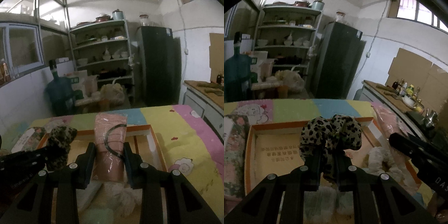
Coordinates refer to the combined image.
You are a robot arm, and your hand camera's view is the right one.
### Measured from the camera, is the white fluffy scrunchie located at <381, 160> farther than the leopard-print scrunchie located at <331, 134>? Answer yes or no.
Yes.

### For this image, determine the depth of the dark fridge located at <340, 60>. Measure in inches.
Approx. 66.5 in.

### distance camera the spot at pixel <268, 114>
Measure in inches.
Approx. 9.0 in.

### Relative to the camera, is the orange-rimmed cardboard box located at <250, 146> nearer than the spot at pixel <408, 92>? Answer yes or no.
Yes.

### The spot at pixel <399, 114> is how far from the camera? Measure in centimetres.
Approx. 76.4 cm.

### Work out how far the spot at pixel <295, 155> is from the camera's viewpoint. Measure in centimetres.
Approx. 16.4 cm.

